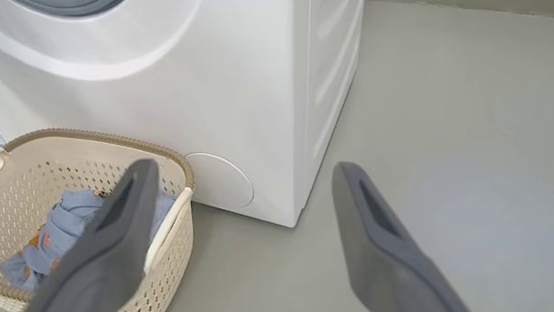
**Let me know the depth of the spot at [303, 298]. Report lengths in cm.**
approx. 54cm

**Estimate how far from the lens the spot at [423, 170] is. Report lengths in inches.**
approx. 27in

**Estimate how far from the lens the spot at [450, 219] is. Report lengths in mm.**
approx. 618mm

